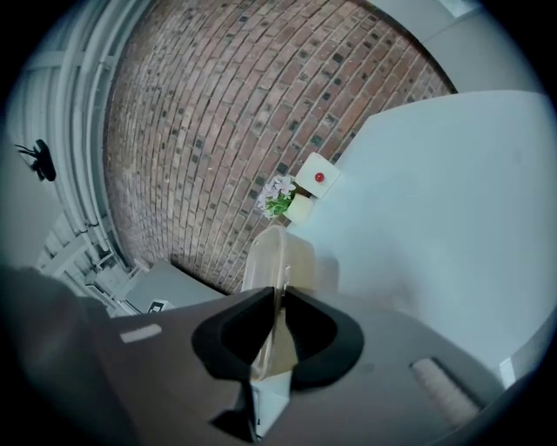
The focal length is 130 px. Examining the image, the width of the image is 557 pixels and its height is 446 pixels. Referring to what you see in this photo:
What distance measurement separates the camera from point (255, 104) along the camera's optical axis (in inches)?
15.34

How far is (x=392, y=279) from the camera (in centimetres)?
11.4

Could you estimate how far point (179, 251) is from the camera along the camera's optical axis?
0.89 meters

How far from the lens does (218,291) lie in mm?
1108

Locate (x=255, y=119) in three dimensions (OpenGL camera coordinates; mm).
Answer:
(-89, 397, -422)

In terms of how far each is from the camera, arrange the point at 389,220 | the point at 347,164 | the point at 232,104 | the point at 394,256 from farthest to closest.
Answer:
the point at 232,104
the point at 347,164
the point at 389,220
the point at 394,256

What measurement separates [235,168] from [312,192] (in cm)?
35.4

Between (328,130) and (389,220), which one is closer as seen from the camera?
(389,220)

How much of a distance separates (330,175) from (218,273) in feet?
3.31

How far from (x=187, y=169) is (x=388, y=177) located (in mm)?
770

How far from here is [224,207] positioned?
640mm

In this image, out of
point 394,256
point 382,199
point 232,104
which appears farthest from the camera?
point 232,104

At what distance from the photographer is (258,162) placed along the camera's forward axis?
1.671 ft

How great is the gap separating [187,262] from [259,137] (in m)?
1.08

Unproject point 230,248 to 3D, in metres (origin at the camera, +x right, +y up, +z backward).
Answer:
(-0.303, -0.159, -0.785)

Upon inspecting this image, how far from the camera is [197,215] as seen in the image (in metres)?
0.69

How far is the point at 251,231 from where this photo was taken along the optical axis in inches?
27.36

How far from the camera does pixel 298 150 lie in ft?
1.53

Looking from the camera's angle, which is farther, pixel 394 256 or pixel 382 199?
pixel 382 199

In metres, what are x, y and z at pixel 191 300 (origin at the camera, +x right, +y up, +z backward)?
(-0.660, -0.584, -0.795)

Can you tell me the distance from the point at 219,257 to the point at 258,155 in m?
0.70

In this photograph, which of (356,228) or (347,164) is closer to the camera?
(356,228)

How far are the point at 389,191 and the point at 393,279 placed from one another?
0.446 feet
